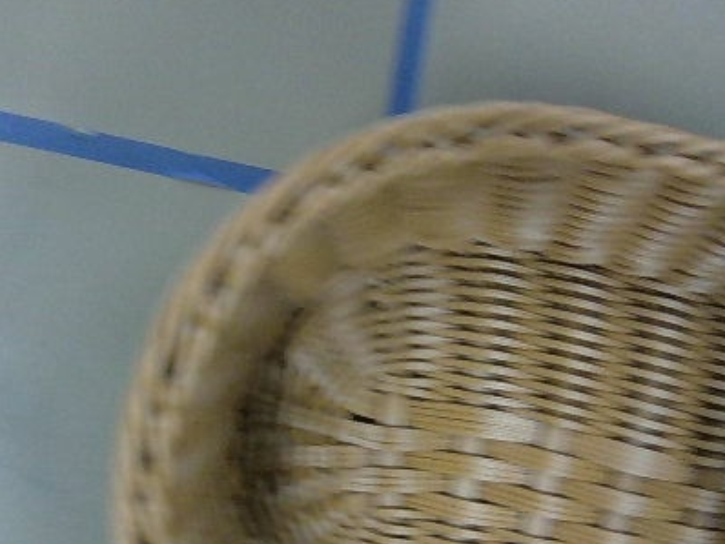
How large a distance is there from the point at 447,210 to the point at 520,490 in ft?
0.362

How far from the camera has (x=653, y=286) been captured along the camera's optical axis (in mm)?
319

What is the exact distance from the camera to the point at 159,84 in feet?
0.949

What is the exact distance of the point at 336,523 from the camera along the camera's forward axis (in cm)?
30.0

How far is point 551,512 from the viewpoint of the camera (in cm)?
31.3

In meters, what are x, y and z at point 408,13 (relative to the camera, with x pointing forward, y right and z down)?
(0.300, 0.016, -0.089)

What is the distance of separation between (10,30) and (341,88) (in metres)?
0.112

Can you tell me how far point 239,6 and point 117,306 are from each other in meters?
0.111

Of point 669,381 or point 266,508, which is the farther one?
point 669,381

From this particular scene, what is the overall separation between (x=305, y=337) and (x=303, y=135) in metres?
0.070

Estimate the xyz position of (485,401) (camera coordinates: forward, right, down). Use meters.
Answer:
(0.308, 0.045, 0.047)

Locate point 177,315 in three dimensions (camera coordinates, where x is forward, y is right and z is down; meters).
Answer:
(0.233, -0.051, 0.012)

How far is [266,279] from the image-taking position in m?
0.248

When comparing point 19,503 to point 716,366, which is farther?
point 716,366

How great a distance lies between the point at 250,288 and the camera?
0.241 meters

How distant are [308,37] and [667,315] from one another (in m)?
0.165

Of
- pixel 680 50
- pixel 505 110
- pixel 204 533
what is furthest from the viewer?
pixel 680 50

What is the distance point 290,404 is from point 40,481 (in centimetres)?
9.5

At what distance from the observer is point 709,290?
12.56 inches

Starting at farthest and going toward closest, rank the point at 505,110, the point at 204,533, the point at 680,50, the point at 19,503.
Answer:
the point at 680,50 → the point at 19,503 → the point at 204,533 → the point at 505,110

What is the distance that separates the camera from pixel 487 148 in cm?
24.7

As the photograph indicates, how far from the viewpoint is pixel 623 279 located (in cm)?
31.7

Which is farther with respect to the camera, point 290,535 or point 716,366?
point 716,366
